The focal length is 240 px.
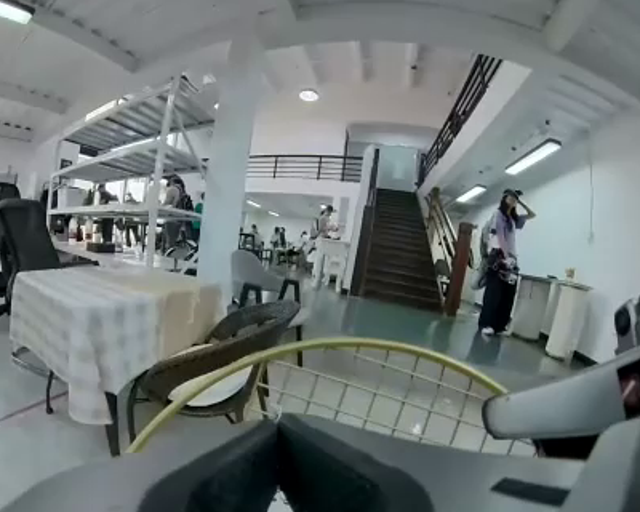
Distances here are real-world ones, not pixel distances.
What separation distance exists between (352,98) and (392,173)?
248.8cm

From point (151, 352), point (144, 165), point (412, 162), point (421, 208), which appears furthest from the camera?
point (412, 162)

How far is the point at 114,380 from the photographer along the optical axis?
1.371 ft

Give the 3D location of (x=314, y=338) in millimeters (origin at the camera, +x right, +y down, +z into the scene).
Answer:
(-28, 542, 1535)

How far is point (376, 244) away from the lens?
4.570 meters

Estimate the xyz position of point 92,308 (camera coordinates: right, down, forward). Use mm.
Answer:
(-521, 102, 398)

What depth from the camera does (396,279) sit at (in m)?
3.703

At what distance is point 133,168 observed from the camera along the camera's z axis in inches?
66.67

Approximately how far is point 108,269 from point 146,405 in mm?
668

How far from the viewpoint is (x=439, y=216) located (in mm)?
4518

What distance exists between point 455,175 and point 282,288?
4.176 meters

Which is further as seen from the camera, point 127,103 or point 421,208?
point 421,208

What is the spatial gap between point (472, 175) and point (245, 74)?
4.241 metres

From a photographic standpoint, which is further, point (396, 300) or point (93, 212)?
point (396, 300)

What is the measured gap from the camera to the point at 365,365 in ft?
5.214

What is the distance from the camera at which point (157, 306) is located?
58.6 centimetres

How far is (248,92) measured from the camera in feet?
5.596

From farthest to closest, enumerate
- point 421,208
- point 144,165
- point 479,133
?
point 421,208
point 479,133
point 144,165

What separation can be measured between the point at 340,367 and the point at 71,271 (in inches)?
64.47

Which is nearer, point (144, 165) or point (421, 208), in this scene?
point (144, 165)

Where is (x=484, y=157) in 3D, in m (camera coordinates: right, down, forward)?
(2.444, -1.504, 3.325)

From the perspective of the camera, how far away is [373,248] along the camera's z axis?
4425mm

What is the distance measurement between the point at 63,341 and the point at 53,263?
0.803m
